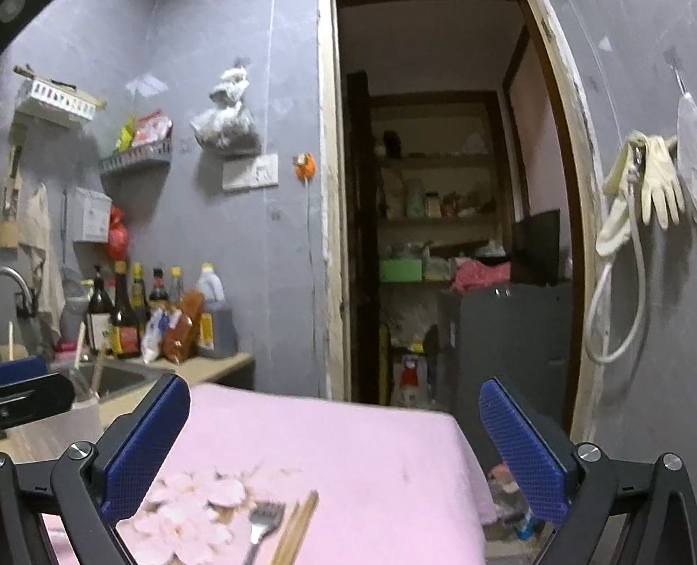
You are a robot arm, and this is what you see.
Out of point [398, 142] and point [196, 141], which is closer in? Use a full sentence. Between point [196, 141] and point [398, 142], the nearer to the camera turns out to be point [196, 141].
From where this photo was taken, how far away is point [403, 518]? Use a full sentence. Along the camera's viewing axis, point [403, 518] is 26.4 centimetres out.
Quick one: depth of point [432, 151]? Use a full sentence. The camera sees point [432, 151] at a depth of 207.5 centimetres.
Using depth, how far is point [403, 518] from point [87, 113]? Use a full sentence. As the crow flies, point [403, 518] to point [87, 113] is 114.8 centimetres.
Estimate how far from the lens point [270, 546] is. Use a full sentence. The camera sees point [270, 546] at a depth of 22.7 centimetres.
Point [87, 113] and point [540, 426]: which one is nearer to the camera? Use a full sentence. Out of point [87, 113] and point [540, 426], closest to the camera is point [540, 426].
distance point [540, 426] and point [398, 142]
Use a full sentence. The Euclidean distance from point [540, 426] to point [398, 142] measures 220.0 centimetres.
